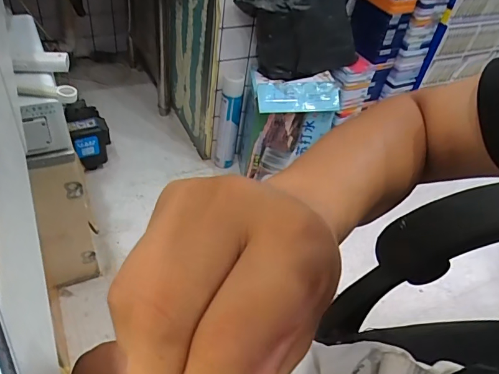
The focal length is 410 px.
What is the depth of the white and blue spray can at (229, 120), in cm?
135.3
